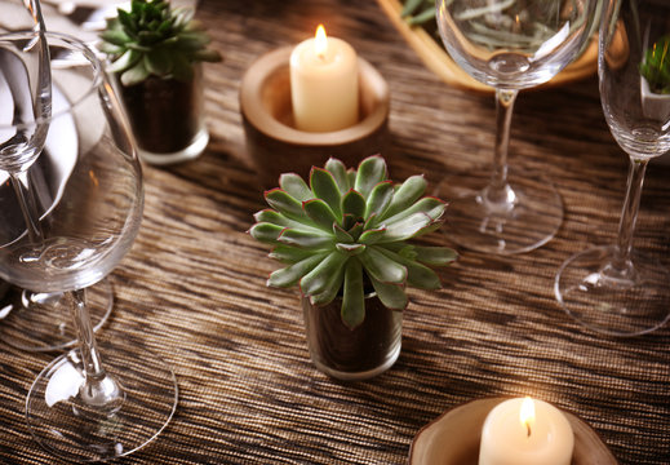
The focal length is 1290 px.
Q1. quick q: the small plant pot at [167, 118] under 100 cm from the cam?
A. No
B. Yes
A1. B

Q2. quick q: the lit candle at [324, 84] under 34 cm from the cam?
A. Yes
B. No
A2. B

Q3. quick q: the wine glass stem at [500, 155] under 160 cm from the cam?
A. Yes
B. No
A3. A

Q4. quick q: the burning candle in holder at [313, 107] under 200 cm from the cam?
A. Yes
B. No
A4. A

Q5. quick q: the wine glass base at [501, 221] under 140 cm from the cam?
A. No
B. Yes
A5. B

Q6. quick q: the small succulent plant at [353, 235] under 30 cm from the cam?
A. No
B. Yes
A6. A

